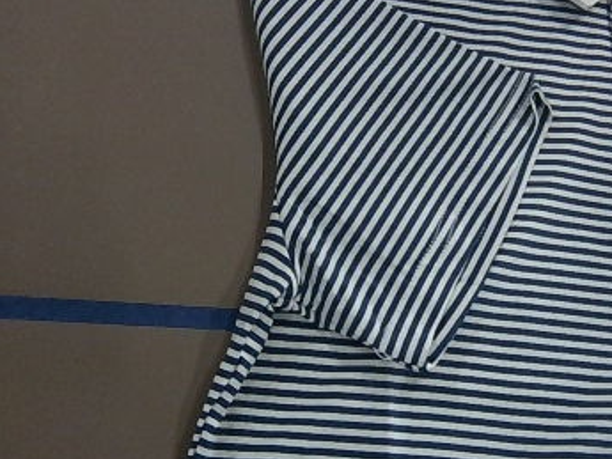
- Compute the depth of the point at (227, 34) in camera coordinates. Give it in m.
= 0.409
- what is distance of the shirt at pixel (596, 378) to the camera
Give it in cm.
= 37.4
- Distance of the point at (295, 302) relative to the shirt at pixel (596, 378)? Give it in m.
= 0.146
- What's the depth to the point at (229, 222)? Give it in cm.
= 37.8
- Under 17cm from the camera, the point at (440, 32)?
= nope
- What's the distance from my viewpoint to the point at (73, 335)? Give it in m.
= 0.353
